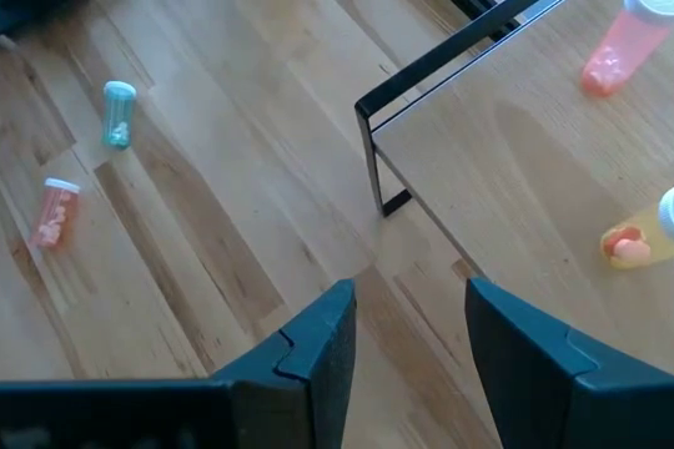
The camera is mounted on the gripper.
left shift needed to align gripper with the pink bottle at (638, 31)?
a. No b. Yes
a. No

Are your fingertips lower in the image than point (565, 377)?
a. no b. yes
a. no

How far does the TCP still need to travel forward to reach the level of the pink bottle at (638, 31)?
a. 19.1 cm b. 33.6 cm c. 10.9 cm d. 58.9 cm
c. 10.9 cm

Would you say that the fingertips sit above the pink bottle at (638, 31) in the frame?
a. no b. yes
a. no

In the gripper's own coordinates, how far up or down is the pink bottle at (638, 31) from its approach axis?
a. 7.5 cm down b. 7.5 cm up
b. 7.5 cm up

